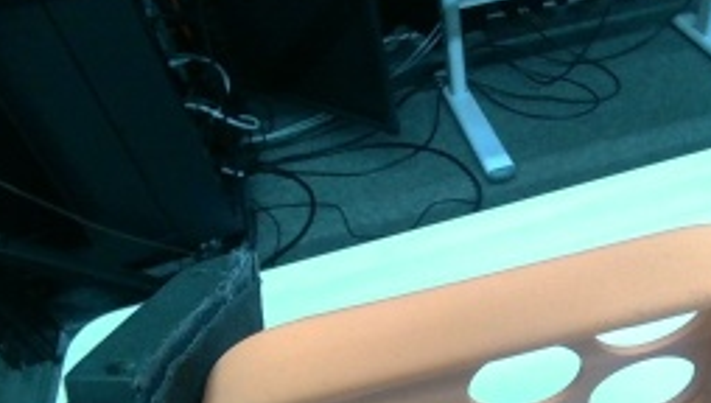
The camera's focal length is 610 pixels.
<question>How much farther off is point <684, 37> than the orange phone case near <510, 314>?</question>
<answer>Approximately 5.3 feet.</answer>
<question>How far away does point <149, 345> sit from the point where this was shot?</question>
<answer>Around 0.2 feet.</answer>
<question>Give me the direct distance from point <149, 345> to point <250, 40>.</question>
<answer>That's roughly 5.0 feet.</answer>
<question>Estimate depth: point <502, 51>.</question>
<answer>Somewhere near 5.9 feet.</answer>
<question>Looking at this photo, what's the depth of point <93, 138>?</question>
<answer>Roughly 3.7 feet from the viewpoint.</answer>
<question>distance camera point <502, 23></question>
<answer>It's 6.3 feet away.</answer>
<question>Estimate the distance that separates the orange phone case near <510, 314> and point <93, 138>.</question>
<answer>Roughly 3.9 feet in a straight line.</answer>
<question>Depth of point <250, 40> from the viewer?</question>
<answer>Roughly 5.0 feet.</answer>
